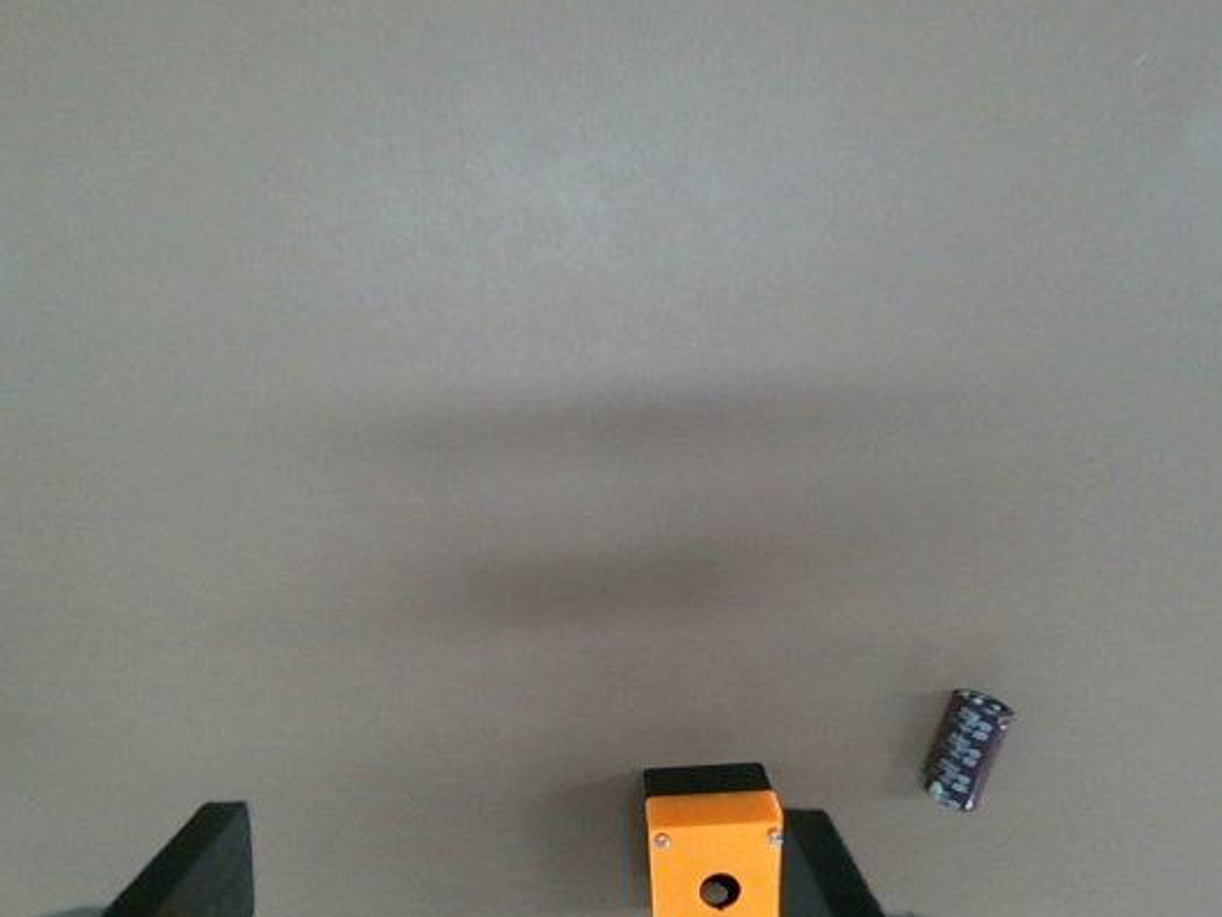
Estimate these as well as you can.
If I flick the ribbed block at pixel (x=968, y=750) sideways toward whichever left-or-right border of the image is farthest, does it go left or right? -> Left.
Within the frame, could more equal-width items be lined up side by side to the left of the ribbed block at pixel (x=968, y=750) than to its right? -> Yes.
